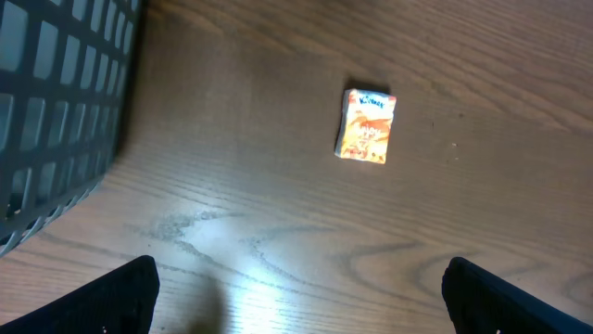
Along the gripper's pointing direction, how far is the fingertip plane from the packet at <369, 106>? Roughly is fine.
roughly 23 cm
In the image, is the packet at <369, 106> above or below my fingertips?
above
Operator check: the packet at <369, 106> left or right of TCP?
right
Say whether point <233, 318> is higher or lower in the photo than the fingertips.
lower
